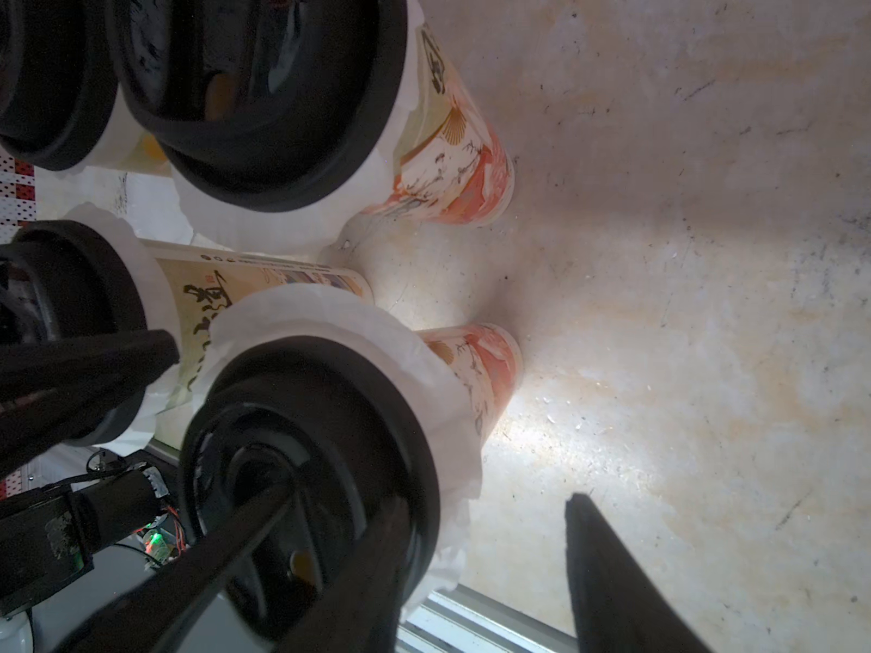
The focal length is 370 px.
Is the gripper going to be short of the black lid @ <306, 418> even after moving 2.3 cm in the direction it points? No.
Find the gripper displacement, left-right and up-down in the camera view, that aligns it with the black lid @ <306, 418>. 4.7 cm left and 2.3 cm up, then it's aligned.
